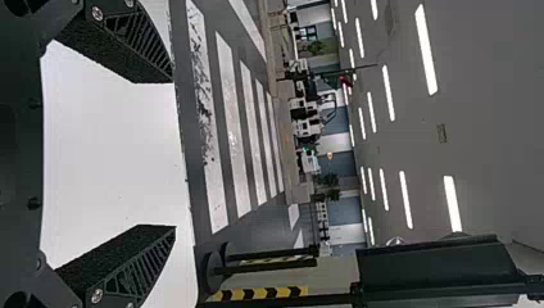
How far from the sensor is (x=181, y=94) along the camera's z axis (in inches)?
90.60

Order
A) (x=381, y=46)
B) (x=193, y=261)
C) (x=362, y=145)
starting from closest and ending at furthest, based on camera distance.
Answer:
(x=193, y=261)
(x=381, y=46)
(x=362, y=145)

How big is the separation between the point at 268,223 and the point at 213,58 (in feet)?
9.011

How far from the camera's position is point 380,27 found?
20.516 feet

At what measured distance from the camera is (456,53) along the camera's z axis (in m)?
3.178

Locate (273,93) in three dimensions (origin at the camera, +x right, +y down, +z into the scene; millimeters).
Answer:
(-59, -1432, 6683)

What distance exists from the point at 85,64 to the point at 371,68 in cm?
818.0

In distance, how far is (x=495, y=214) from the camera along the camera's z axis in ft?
9.260

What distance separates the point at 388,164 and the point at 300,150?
2.891 metres

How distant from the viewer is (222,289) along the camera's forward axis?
7.949 feet

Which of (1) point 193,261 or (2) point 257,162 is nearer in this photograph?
(1) point 193,261

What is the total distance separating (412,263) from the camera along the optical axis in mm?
1432

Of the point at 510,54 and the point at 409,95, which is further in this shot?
the point at 409,95

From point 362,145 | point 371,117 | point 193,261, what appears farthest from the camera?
point 362,145

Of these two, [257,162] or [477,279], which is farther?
[257,162]

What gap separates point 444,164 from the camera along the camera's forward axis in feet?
12.803

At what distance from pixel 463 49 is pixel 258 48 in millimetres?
3896

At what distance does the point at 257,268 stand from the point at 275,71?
17.949ft

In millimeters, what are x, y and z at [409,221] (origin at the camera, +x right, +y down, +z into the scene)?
(2866, 1474, 5954)

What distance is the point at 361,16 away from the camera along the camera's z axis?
315.79 inches

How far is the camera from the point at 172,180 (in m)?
0.605

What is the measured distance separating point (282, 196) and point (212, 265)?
396.8cm

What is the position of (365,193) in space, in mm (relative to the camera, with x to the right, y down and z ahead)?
(4016, 1831, 12622)
